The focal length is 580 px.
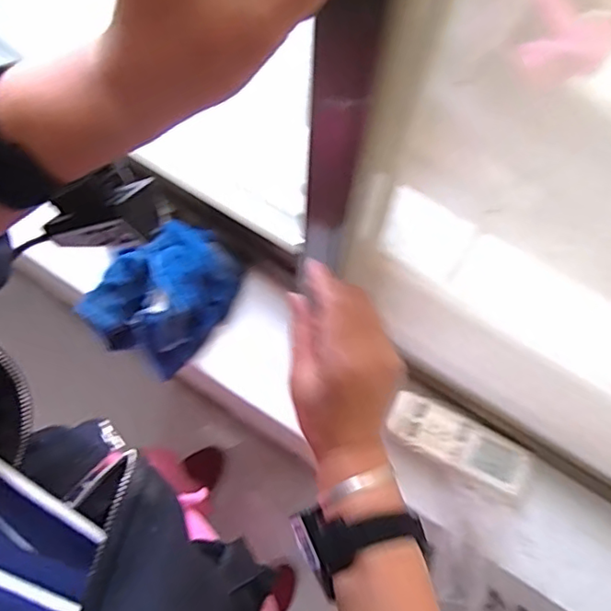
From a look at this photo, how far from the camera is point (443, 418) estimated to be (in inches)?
23.48

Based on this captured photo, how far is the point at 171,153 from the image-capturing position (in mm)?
637

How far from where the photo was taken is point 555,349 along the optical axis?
646 mm

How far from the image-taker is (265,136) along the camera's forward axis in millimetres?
640

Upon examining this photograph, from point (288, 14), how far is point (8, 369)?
0.224 m

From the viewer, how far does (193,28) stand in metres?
0.215

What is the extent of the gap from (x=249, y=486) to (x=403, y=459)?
2.898 feet

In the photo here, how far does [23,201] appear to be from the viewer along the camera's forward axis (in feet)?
0.955

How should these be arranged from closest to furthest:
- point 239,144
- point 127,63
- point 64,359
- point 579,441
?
point 127,63 → point 579,441 → point 239,144 → point 64,359

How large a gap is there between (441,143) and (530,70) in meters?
0.211

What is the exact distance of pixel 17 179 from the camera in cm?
27.8

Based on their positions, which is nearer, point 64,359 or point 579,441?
point 579,441

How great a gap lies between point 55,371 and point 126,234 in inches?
43.34

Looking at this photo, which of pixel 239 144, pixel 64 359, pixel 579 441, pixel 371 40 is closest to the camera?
pixel 371 40

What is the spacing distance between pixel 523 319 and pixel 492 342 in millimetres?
92

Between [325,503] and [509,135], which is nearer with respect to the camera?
[325,503]

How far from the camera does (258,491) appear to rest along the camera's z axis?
1.392m

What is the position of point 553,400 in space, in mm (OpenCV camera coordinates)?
(253, 97, 590)

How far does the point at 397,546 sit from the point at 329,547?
5.8 centimetres

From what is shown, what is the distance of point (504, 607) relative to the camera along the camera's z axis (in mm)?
1232

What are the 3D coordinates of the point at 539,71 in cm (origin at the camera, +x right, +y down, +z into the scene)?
(44.5, -44.5, 109.7)

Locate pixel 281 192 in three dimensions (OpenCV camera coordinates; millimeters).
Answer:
(-29, -136, 698)

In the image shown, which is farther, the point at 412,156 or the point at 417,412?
the point at 412,156
